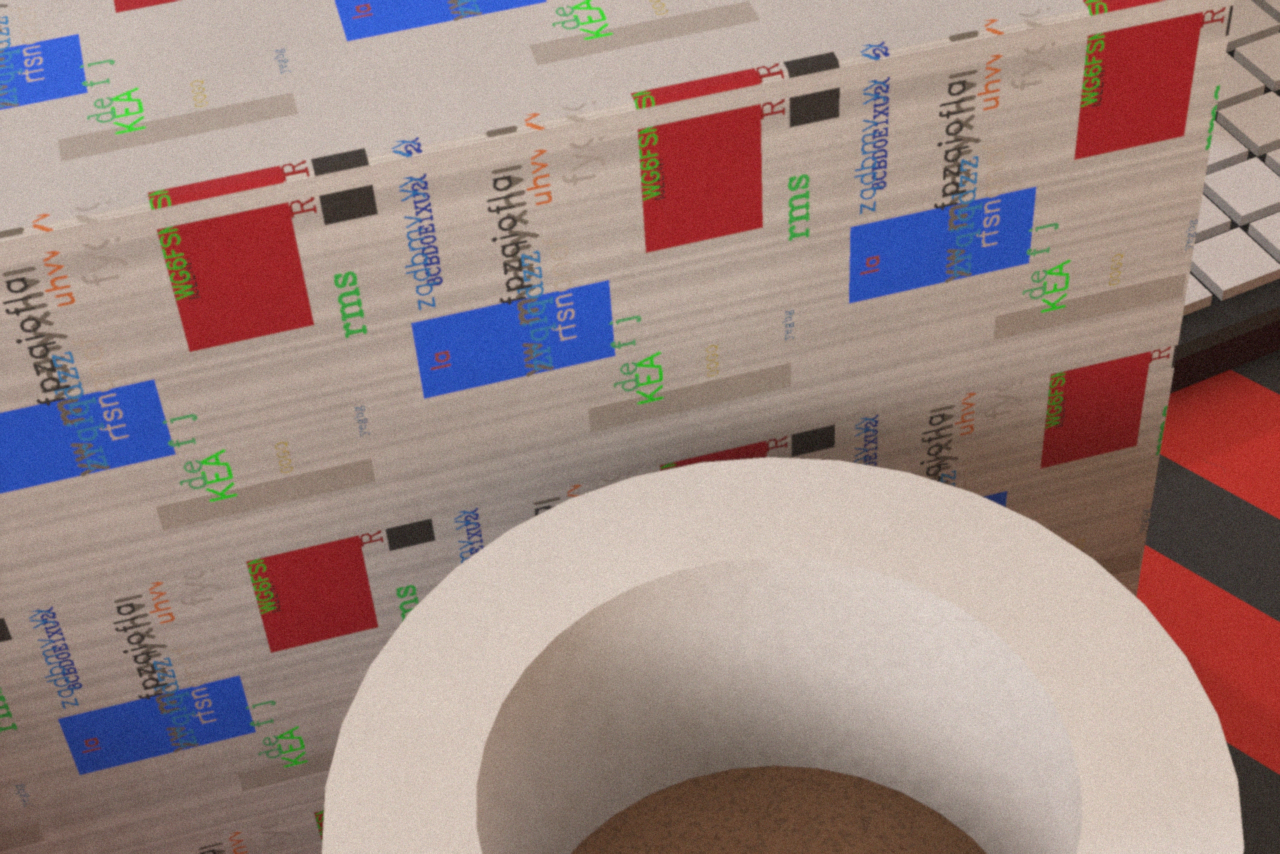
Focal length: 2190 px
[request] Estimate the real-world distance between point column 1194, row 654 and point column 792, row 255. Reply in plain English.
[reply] Straight-line distance, point column 1194, row 654 to point column 792, row 255: 16.3 centimetres.
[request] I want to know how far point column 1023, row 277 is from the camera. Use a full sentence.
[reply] Along the camera's viewing axis, point column 1023, row 277 is 33.0 centimetres out.
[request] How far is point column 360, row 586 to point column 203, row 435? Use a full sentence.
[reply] The 3D distance between point column 360, row 586 and point column 203, row 435 comes to 4.2 centimetres.
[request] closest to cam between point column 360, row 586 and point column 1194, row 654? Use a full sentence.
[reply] Comparing point column 360, row 586 with point column 1194, row 654, the nearer to the camera is point column 360, row 586.
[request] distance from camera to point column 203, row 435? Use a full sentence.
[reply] Measured from the camera, point column 203, row 435 is 30.8 centimetres away.
